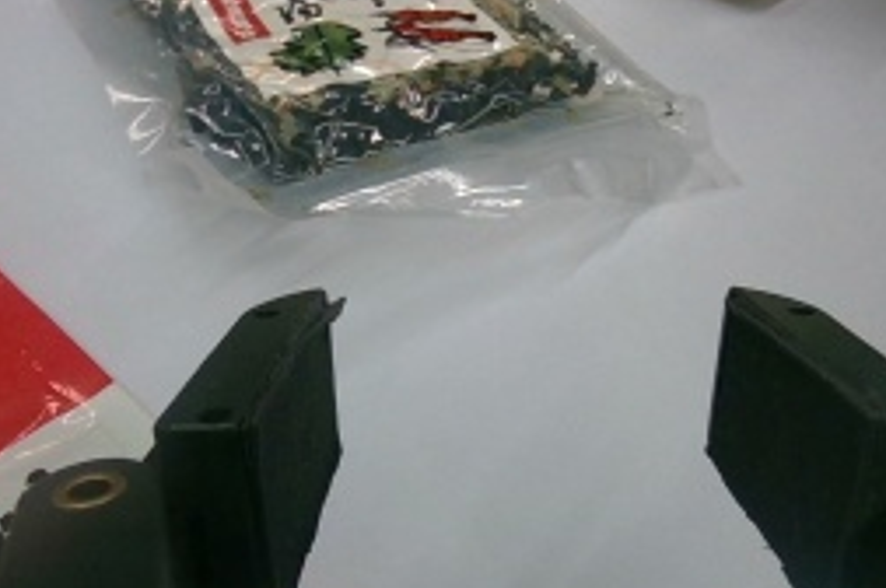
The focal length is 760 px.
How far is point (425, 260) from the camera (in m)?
0.22
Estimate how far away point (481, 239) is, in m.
0.23
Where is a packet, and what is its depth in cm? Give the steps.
Position in the image: (372, 85)
Edge pixels: (110, 87), (663, 87)
Apparent size = 663 − 110 = 553 px
Physical size ≈ 18.8 cm
Depth = focal length × physical size / apparent size = 760 × 18.8 / 553 = 25.8 cm
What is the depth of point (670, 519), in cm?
18.3
